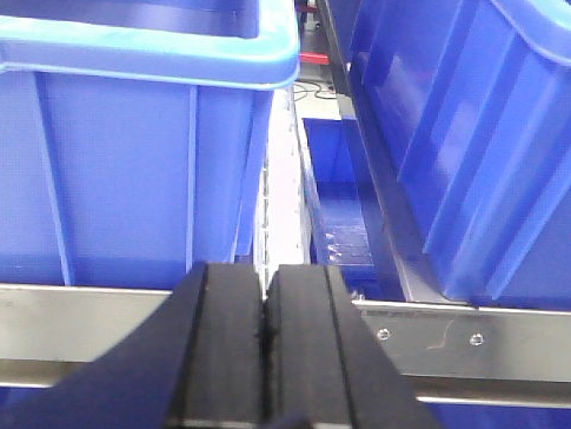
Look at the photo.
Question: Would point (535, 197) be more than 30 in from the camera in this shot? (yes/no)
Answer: No

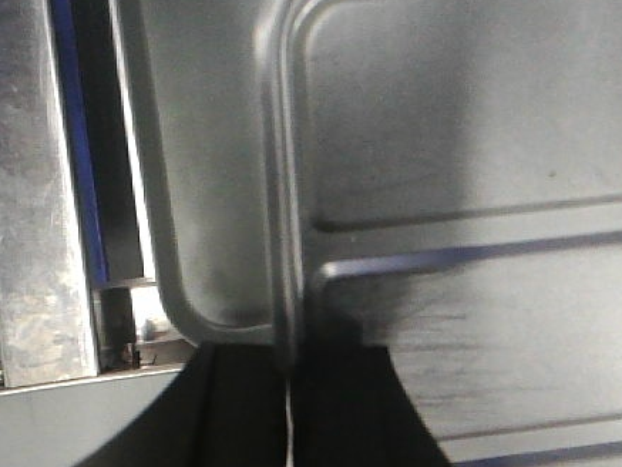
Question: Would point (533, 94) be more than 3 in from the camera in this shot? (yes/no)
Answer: Yes

